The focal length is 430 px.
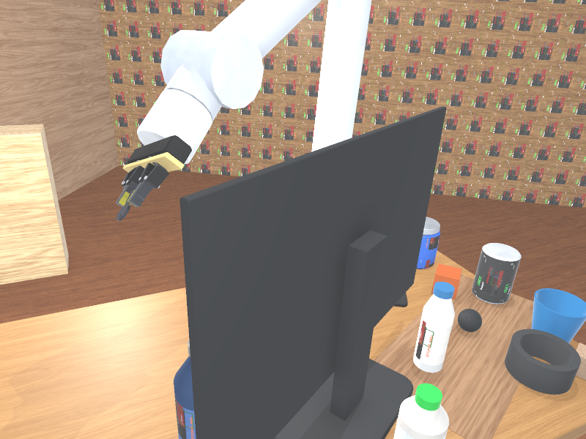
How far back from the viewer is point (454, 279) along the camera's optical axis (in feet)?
2.947

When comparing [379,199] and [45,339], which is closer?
[379,199]

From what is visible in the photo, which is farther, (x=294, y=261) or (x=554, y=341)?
(x=554, y=341)

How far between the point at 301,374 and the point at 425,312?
27.3 centimetres

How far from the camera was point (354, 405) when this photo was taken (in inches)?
24.59

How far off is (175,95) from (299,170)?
228 mm

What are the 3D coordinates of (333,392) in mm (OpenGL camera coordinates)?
(57, -241, -605)

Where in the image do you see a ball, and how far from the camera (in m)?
(469, 320), 0.796 m

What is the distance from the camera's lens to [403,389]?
0.668 meters

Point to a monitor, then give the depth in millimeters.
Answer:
[306,286], 456 millimeters

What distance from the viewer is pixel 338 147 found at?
43.0 cm

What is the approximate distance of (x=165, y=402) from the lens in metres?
0.639

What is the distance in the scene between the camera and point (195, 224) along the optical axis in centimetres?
29.6

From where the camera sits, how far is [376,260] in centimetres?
53.2

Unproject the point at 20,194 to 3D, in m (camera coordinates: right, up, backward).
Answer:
(-1.391, 0.129, -2.216)

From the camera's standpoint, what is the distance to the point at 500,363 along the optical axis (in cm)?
74.5

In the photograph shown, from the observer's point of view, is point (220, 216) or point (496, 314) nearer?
point (220, 216)

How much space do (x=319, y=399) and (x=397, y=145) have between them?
383 millimetres

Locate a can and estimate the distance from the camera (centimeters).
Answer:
(496,273), 87.5 centimeters

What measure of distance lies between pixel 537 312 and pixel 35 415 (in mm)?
832
